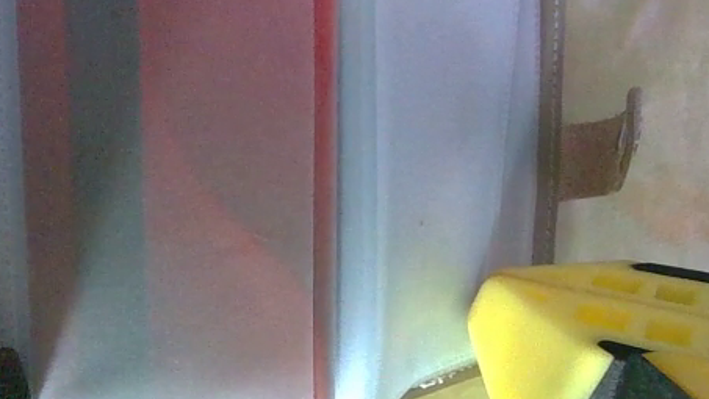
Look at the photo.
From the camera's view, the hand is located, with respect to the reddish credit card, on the right.
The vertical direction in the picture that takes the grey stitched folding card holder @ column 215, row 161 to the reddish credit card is up.
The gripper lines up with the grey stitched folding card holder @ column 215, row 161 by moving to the left.
